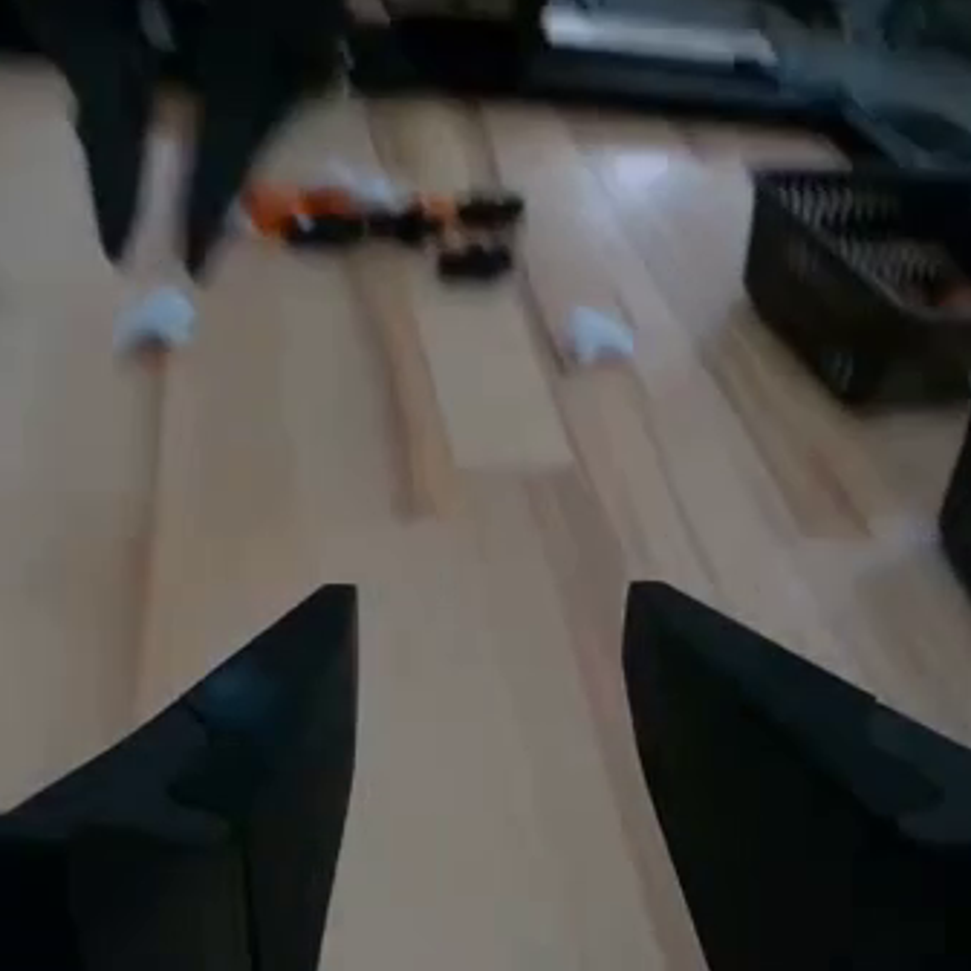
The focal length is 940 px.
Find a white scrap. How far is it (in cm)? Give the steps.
Position in the image: (154, 322)
Edges: (118, 320), (196, 316)
Size in pixels = sqrt((196 - 118)**2 + (320 - 316)**2) = 78 px
True size ~ 2.8 cm
Depth = focal length * true size / size in pixels = 940 * 2.8 / 78 = 33.7 cm
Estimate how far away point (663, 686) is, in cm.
9.2
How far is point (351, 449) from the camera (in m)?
0.302
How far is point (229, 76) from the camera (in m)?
0.226
